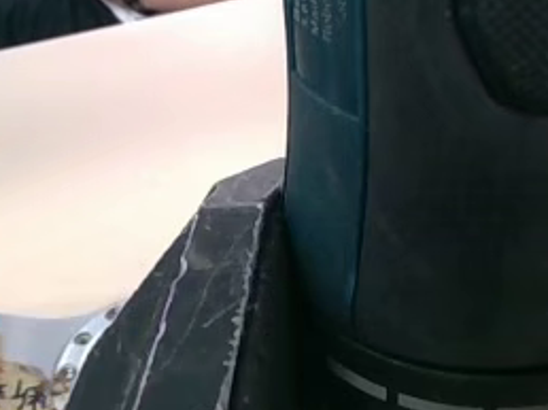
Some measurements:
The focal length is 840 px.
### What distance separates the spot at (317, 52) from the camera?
Somewhere near 0.065 meters.

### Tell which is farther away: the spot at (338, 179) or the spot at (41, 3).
The farther one is the spot at (41, 3).

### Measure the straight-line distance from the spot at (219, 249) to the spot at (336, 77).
About 0.018 meters apart.

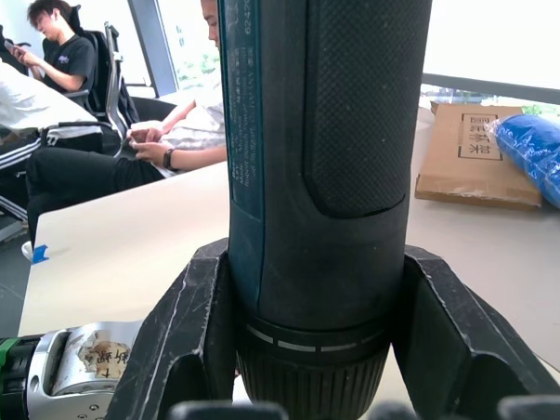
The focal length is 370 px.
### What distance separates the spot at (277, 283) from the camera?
Somewhere near 0.068 meters.

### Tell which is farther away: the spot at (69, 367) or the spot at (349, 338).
The farther one is the spot at (69, 367).

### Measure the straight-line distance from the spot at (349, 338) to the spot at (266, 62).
About 0.053 meters apart.

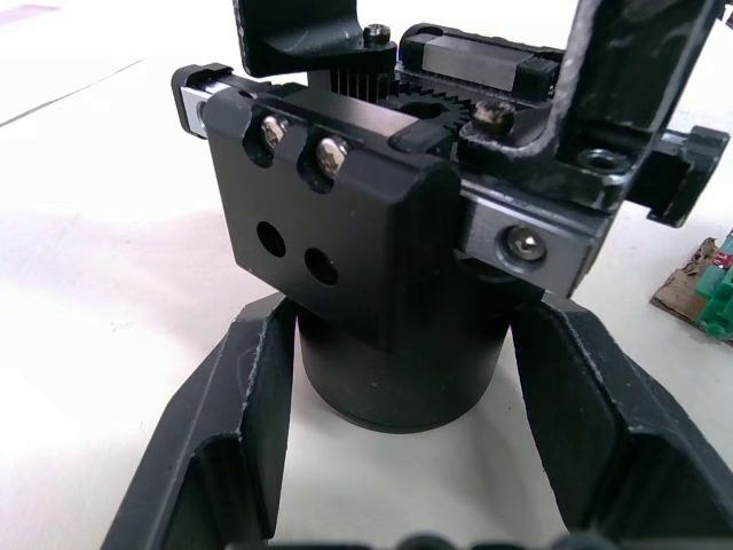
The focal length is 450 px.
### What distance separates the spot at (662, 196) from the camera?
Somewhere near 0.065 meters.

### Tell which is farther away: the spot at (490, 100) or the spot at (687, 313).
The farther one is the spot at (687, 313).

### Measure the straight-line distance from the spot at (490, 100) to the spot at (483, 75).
About 0.005 meters apart.

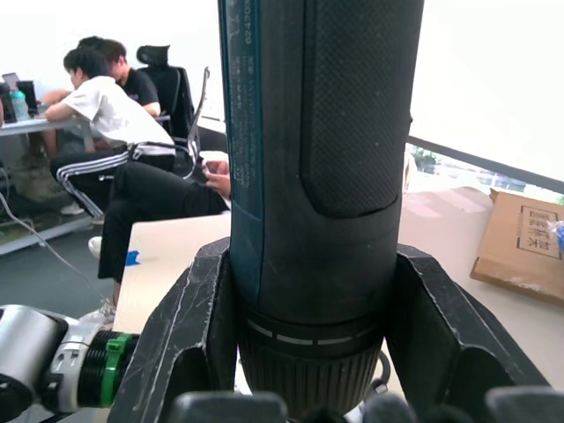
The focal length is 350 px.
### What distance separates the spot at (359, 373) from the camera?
Somewhere near 0.081 meters.

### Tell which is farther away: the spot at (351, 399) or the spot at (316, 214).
The farther one is the spot at (351, 399).

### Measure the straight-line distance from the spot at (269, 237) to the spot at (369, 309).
About 0.027 meters apart.

